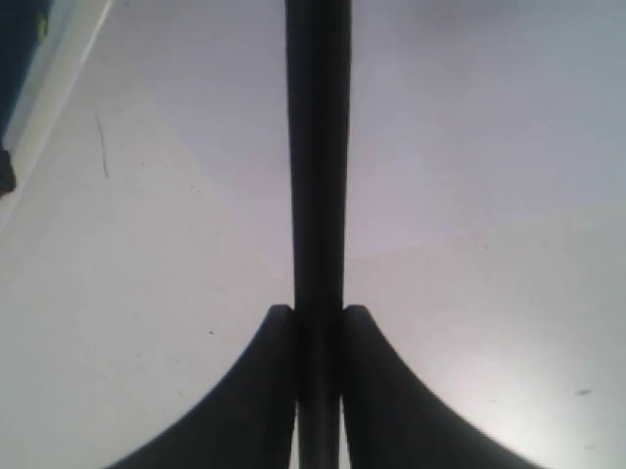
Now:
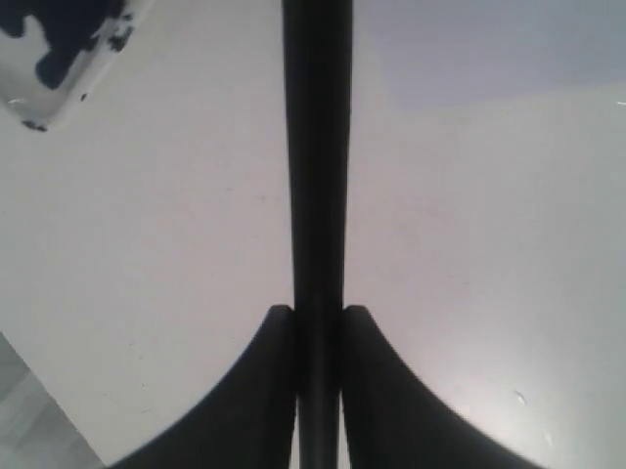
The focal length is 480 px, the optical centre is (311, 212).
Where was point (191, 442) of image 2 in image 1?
on the gripper
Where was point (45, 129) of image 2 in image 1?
out of view
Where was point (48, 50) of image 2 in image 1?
out of view
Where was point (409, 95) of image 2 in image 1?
[281, 259]
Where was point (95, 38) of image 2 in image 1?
out of view
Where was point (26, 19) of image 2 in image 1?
out of view
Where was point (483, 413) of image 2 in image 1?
out of view
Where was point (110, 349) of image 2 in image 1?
out of view
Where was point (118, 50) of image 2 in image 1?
out of view
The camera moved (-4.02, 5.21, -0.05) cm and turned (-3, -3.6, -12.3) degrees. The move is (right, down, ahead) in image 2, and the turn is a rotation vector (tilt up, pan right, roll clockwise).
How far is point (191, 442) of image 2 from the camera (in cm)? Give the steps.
In image 1: it moves with the camera, so can't triangulate
Depth: about 6.5 cm
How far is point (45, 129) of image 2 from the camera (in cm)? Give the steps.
In image 1: out of view, so can't triangulate
Depth: about 26.1 cm
